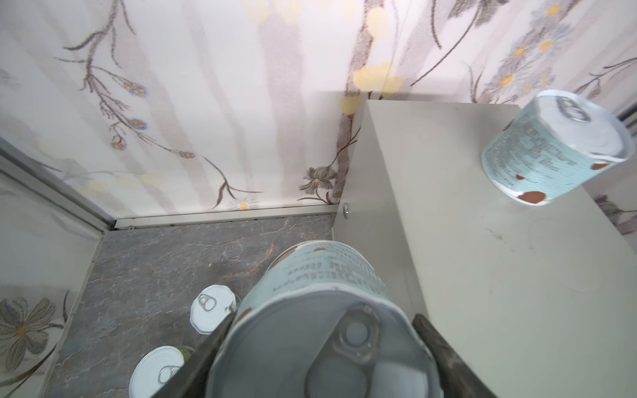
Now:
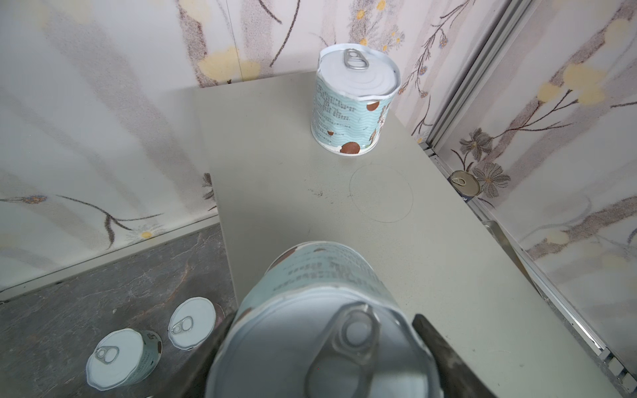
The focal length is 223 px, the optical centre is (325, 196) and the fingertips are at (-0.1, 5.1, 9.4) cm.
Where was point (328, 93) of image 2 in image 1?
[548, 140]
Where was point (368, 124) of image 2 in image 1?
[576, 181]
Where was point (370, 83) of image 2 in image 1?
[596, 140]
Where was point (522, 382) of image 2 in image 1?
out of view
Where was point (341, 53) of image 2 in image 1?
[554, 100]
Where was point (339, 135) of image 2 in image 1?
[530, 181]
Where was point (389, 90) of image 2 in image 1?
[619, 153]
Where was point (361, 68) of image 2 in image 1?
[582, 121]
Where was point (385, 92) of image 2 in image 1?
[616, 154]
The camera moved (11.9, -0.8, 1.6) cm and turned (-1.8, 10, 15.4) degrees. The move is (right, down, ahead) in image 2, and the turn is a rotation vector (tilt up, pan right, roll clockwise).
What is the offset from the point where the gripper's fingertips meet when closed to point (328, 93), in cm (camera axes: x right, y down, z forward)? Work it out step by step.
Same point in image 1: (548, 140)
Lens distortion: small
With the camera's turn undone = (548, 140) rotated by (1.8, -10, -15.4) degrees = (464, 95)
Disparity in x = 464 - 328 = 136 px
Pixels from centre = 464 - 325 = 139 px
Depth = (focal length * move right - pixels from centre * move ahead) / disparity = (223 * 11.9 - 139 * 1.6) / 136 = (2653.7 - 222.4) / 136 = 2431.3 / 136 = 17.9 cm
Right of the camera ~ 0.2 cm
Down from the camera ~ -7.8 cm
Offset = (right, down, depth) - fingertips = (0.2, -7.8, 17.9) - (-0.1, 5.1, 9.4) = (0.3, -12.9, 8.5) cm
If I closed now, would that point be between the fingertips? no
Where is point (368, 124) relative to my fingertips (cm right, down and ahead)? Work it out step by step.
Same point in image 1: (576, 181)
Lens distortion: small
With the camera's turn undone = (576, 181) rotated by (1.8, -10, -15.4) degrees = (492, 125)
Disparity in x = 492 - 368 = 124 px
Pixels from centre = 492 - 325 = 167 px
Depth = (focal length * move right - pixels from centre * move ahead) / disparity = (223 * 11.9 - 167 * 1.6) / 124 = (2653.7 - 267.2) / 124 = 2386.5 / 124 = 19.2 cm
Right of the camera ~ 3.7 cm
Down from the camera ~ -5.8 cm
Offset = (right, down, depth) - fingertips = (3.7, -5.8, 19.2) - (-0.1, 5.1, 9.4) = (3.8, -10.9, 9.8) cm
If I closed now, would that point be between the fingertips? no
